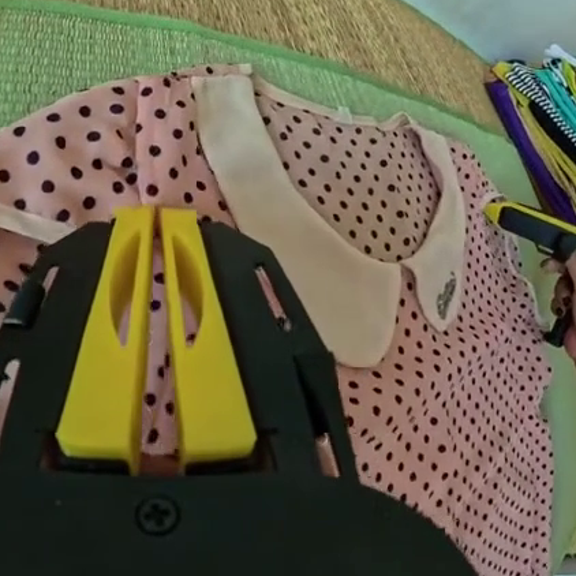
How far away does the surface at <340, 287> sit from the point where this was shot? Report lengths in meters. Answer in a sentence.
The distance between the lens and the surface at <340, 287> is 0.332m.

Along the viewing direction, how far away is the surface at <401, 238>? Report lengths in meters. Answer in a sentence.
In this image, the depth of the surface at <401, 238> is roughly 0.412m.

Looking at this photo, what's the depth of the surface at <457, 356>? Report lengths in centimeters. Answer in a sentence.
In this image, the depth of the surface at <457, 356> is roughly 43.5cm.

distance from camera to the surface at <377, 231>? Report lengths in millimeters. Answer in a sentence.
The camera sees the surface at <377, 231> at a depth of 387mm.

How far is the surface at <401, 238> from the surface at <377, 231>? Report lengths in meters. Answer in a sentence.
The distance from the surface at <401, 238> to the surface at <377, 231> is 0.041m.

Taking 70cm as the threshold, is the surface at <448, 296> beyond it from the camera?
no

